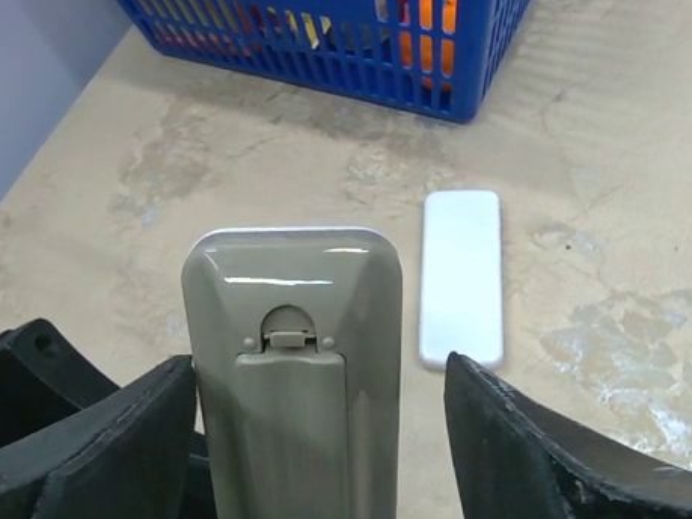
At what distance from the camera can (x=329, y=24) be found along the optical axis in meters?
0.449

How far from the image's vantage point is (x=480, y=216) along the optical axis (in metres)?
0.425

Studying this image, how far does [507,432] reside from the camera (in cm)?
9.6

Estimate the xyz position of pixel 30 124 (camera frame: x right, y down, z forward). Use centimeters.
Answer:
(-31.6, -13.5, 58.8)

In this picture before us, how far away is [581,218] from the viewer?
43.0cm

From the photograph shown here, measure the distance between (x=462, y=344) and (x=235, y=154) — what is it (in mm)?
257

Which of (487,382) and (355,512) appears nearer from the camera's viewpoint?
(487,382)

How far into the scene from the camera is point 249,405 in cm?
13.2

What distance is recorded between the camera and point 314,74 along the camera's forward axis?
50.6cm

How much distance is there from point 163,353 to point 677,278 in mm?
361

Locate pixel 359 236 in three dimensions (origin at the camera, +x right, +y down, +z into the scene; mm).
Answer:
(3, -5, 130)

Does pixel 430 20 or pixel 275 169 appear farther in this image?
pixel 275 169

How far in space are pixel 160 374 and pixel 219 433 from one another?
0.024 metres

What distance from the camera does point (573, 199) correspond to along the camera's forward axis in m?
0.438

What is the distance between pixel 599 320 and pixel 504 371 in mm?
71

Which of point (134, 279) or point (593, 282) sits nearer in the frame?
point (593, 282)

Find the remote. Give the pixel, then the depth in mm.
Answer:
[293, 424], 134 mm

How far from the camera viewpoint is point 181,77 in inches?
22.45
